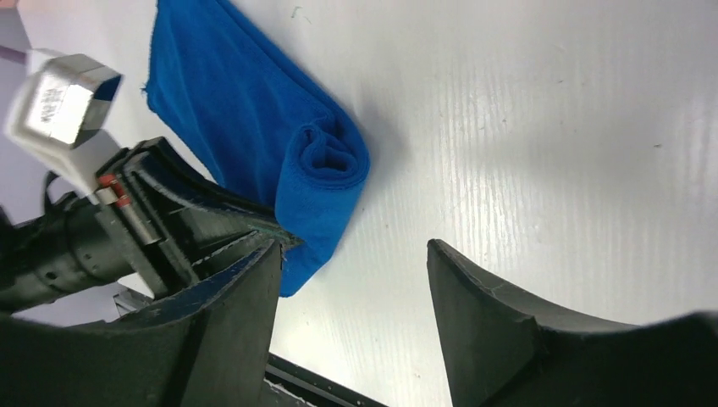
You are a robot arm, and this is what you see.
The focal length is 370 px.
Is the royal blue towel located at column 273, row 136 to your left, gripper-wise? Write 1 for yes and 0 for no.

1

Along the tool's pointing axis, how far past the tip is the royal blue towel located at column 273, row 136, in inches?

About 5.2 in.

